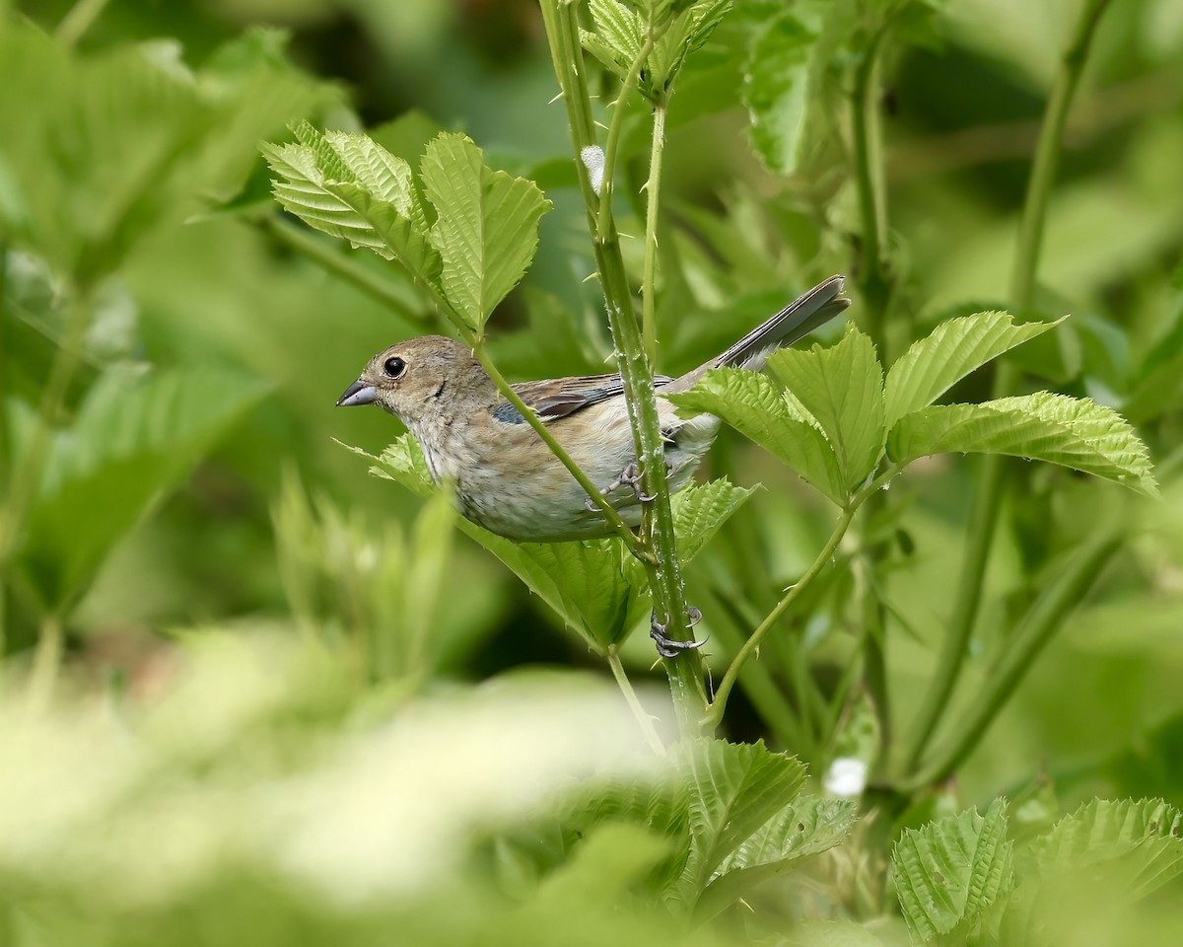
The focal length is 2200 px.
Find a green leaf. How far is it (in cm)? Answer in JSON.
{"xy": [579, 564], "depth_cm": 46.8}
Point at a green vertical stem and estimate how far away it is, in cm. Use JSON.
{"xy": [874, 325], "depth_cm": 57.9}
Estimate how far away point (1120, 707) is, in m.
0.753
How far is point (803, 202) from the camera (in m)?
0.633
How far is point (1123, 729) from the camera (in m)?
0.744
